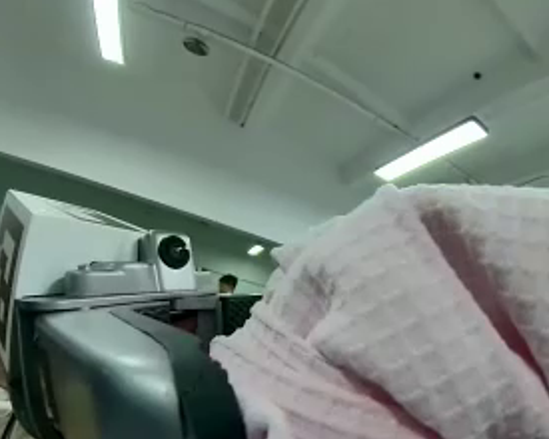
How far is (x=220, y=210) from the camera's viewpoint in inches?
136.44

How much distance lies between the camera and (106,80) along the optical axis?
3326 millimetres

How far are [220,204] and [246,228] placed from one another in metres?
0.388

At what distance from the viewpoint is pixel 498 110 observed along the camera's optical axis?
6.001 ft

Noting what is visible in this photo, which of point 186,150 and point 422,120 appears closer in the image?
point 422,120

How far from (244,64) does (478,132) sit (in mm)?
2061

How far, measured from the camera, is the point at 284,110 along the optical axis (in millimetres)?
3355

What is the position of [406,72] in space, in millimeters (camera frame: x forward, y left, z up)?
(2306, -1013, 1262)

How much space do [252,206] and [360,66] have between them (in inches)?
73.21

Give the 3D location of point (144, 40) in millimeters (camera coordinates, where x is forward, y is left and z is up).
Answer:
(2937, 1329, 1774)

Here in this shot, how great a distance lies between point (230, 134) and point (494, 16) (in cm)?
284.0

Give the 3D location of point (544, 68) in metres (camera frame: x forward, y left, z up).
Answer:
(1.464, -1.665, 1.123)

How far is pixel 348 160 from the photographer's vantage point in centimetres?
381.2

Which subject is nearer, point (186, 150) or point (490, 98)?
point (490, 98)

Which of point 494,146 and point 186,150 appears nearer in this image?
point 494,146

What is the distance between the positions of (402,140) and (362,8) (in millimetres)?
1378

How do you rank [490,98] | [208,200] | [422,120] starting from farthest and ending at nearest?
[208,200] → [422,120] → [490,98]

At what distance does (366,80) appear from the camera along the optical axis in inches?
101.08

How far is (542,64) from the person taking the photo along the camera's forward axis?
1481mm

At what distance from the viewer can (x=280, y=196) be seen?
368.9 centimetres

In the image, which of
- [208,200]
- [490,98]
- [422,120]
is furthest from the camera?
[208,200]

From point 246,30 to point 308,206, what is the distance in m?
2.013

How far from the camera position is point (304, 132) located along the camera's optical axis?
361.5 cm
